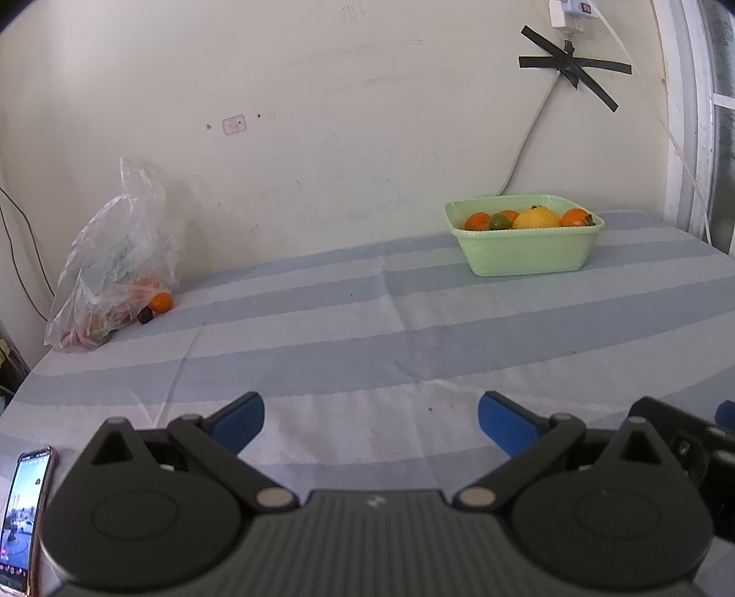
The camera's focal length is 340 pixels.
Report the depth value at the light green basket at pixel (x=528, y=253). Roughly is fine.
It's roughly 311mm from the lens.
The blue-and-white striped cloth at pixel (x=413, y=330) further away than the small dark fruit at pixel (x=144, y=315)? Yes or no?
No.
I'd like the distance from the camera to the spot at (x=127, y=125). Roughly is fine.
Roughly 357mm from the viewpoint.
